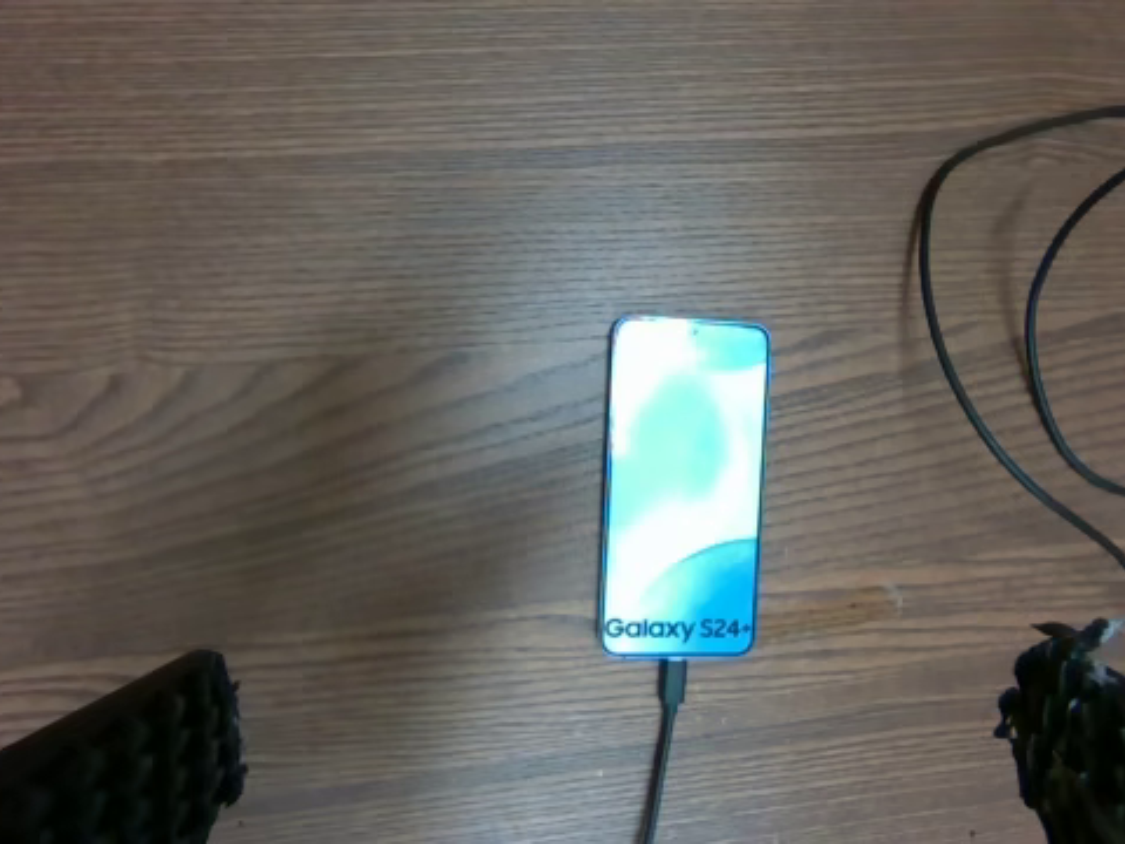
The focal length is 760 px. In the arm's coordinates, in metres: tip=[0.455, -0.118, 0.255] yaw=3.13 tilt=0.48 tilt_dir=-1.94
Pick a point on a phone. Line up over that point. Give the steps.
Phone: at (687, 371)
Spot straight below the gripper: (501, 491)
Offset right in the image ≈ 0.085 m
Offset up in the image ≈ 0.056 m
Image right, in the arm's axes = (cos(yaw), sin(yaw)) = (cos(3.13), sin(3.13)) = (-1.000, 0.012)
Image up, in the arm's axes = (-sin(yaw), cos(yaw)) = (-0.012, -1.000)
Move = offset right × image right + offset up × image up = 0.085 × (-1.000, 0.012) + 0.056 × (-0.012, -1.000) = (-0.086, -0.055) m
Target = tip + move = (0.455, -0.118) + (-0.086, -0.055) = (0.369, -0.173) m
Length of the move = √((-0.086)² + (-0.055)²) = 0.102 m
Lined up before moving (within 0.02 m)? 0.102 ≥ 0.02, so no
